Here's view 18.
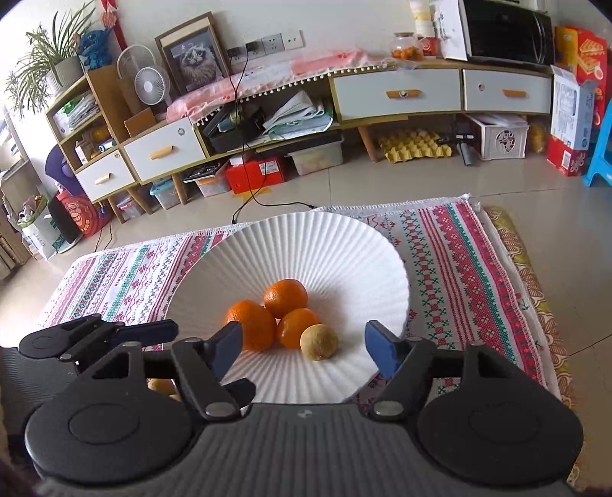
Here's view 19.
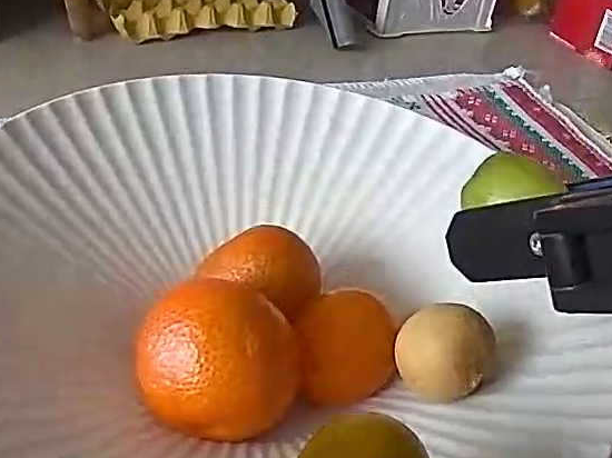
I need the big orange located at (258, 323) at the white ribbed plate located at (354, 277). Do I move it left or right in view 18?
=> right
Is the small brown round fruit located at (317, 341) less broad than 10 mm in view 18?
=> No
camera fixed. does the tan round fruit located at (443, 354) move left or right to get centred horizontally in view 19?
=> left
